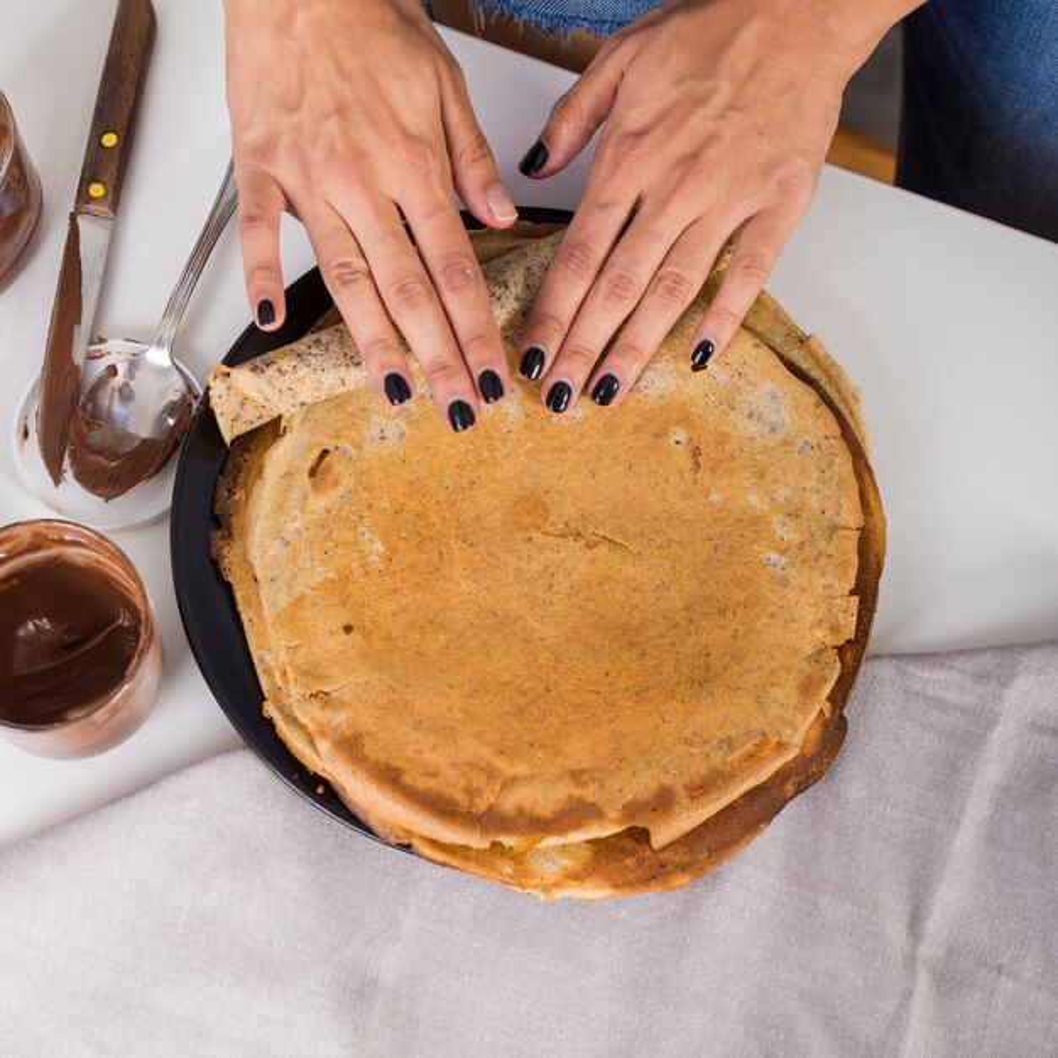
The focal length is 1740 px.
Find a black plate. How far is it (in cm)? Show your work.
Location: (205, 573)
Endpoints: (245, 741), (306, 274)
Size in pixels = sqrt((306 - 245)^2 + (741 - 274)^2) = 471 px
Real size: about 18.7 cm
Depth = focal length * real size / size in pixels = 1740 * 18.7 / 471 = 69.1 cm
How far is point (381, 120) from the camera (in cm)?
70.0
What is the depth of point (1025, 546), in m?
0.770
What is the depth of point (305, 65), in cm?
70.8
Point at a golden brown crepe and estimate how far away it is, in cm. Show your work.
Location: (563, 610)
Endpoints: (249, 636), (872, 590)
Size in pixels = sqrt((872 - 249)^2 + (636 - 590)^2) = 625 px
Real size: about 24.9 cm
Depth = focal length * real size / size in pixels = 1740 * 24.9 / 625 = 69.3 cm
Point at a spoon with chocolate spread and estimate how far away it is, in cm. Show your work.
Location: (142, 389)
Endpoints: (95, 494), (230, 166)
Size in pixels = sqrt((230 - 95)^2 + (494 - 166)^2) = 355 px
Real size: about 14.8 cm
Depth = focal length * real size / size in pixels = 1740 * 14.8 / 355 = 72.5 cm
